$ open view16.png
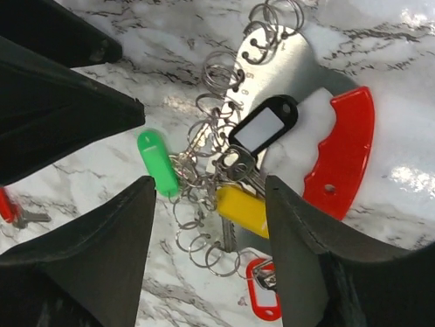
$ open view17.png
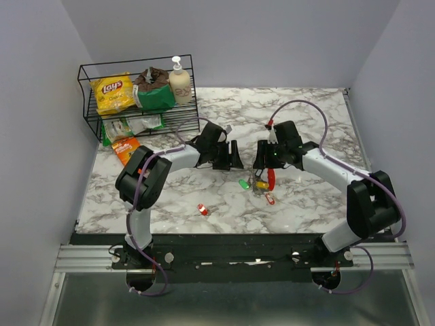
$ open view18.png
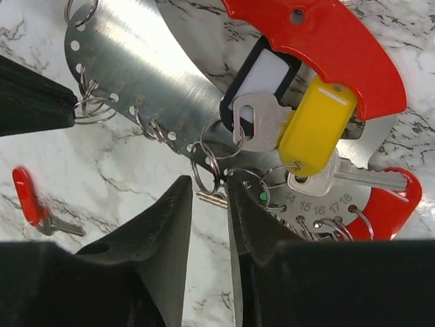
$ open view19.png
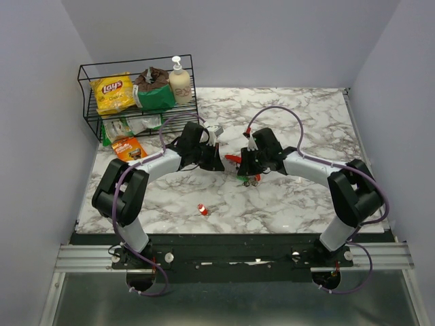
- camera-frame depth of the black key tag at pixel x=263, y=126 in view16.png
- Along the camera's viewing axis, the black key tag at pixel x=263, y=126 in view16.png is 196 mm out.
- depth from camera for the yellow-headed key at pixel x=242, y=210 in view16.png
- The distance between the camera and the yellow-headed key at pixel x=242, y=210 in view16.png comes out to 215 mm.
